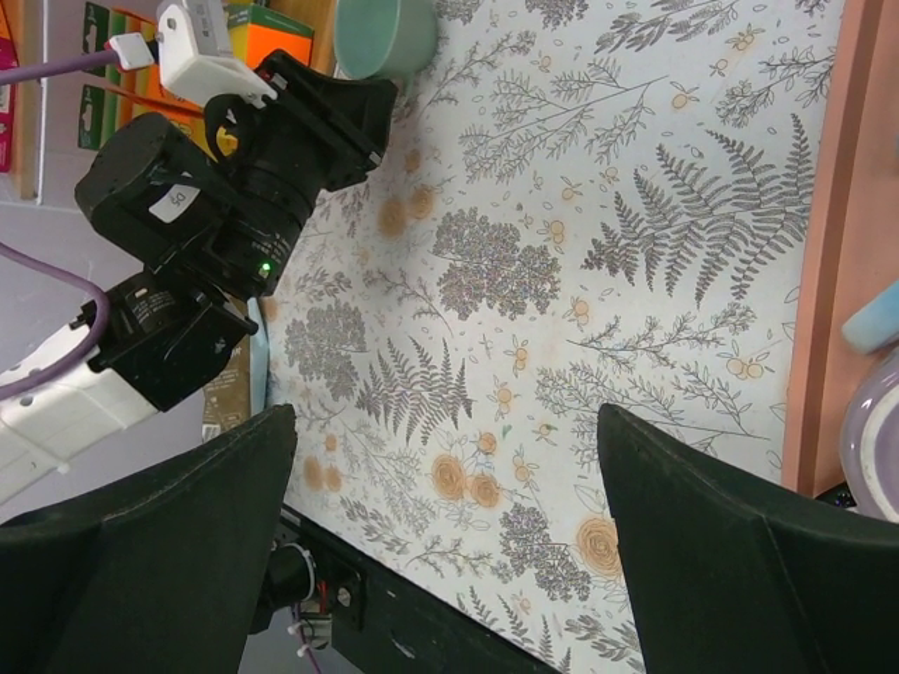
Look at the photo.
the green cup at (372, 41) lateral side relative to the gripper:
Left
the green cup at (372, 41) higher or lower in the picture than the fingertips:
Higher
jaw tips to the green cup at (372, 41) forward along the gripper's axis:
42.0 cm
